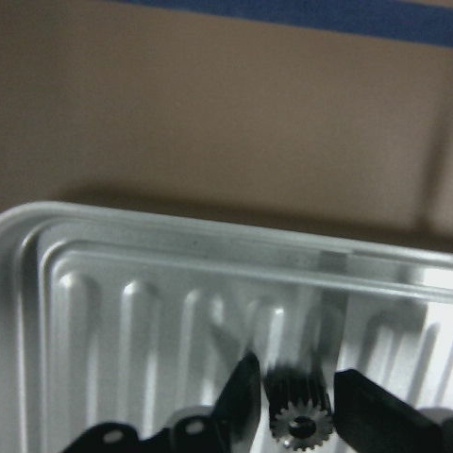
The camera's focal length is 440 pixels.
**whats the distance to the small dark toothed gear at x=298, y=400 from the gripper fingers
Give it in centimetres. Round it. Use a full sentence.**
The straight-line distance between the gripper tips and the small dark toothed gear at x=298, y=400 is 3 cm.

